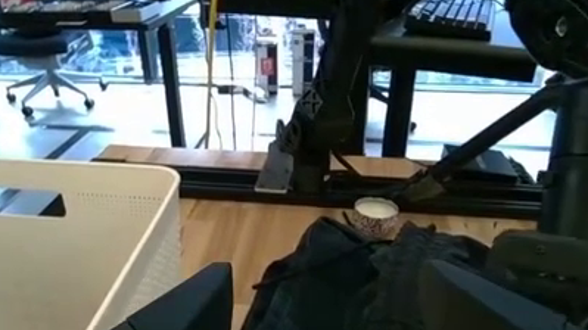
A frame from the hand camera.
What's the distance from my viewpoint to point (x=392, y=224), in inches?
About 26.2 inches.

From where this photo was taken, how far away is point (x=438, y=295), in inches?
Roughly 3.7 inches from the viewpoint.

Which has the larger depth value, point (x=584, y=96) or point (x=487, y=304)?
Point (x=584, y=96).

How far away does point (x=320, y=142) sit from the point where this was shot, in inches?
27.1 inches or so.

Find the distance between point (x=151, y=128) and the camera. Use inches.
Point (x=151, y=128) sits about 118.0 inches away.

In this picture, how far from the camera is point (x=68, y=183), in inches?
Point (x=68, y=183) sits about 15.0 inches away.

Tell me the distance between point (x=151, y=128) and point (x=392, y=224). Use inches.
Close to 101.2 inches.

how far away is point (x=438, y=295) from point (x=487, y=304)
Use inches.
About 0.6 inches apart.

